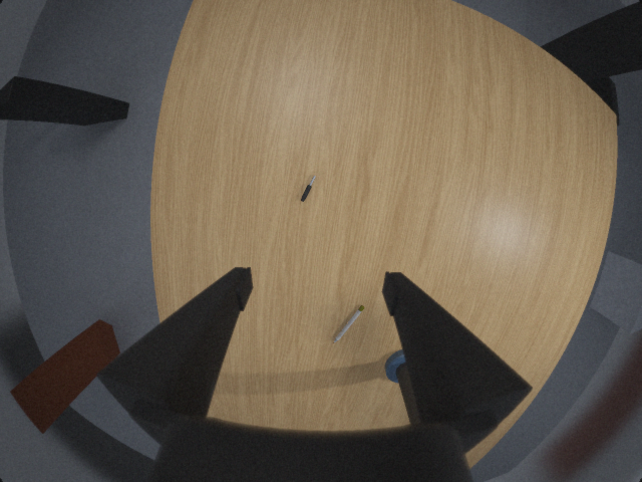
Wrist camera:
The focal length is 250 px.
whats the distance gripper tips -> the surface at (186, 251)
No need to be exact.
40 cm

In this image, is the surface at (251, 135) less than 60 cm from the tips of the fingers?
Yes

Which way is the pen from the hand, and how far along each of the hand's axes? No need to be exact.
5 cm right; 25 cm down; 24 cm forward

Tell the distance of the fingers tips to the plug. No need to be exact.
28 cm

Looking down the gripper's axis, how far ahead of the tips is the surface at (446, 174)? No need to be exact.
29 cm

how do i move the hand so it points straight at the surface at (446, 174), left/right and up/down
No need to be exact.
21 cm right; 2 cm up

